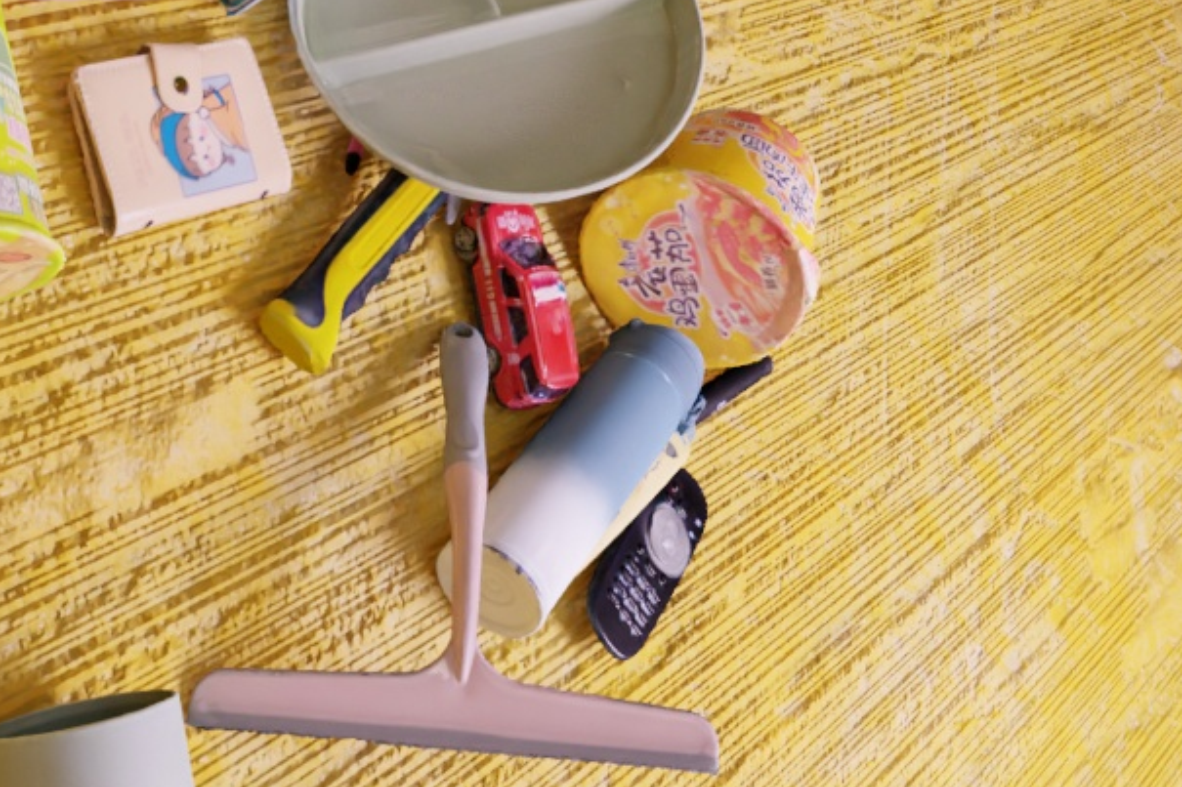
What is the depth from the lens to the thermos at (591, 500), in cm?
99.6
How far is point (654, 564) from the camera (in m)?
1.03
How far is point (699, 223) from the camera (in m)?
1.03
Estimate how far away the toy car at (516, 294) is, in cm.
100.7
